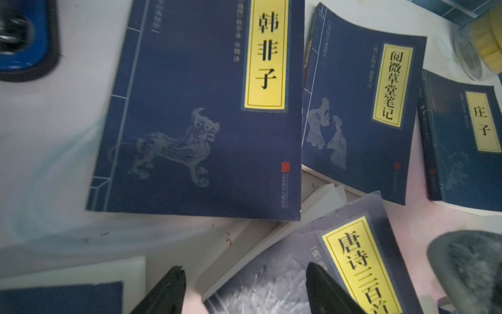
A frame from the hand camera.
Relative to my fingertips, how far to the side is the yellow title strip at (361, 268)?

8.2 cm right

